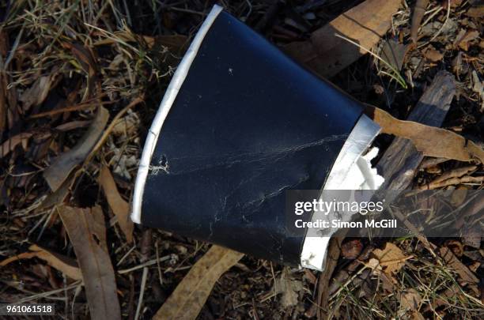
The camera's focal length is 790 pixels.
The estimated distance from the black disposable coffee cup near (x=245, y=143) to the piece of bark near (x=403, y=148) is 7.5 centimeters.
For the piece of bark near (x=403, y=148), the width is 1.6 centimeters.
The real width of the black disposable coffee cup is roughly 7.6 centimeters.
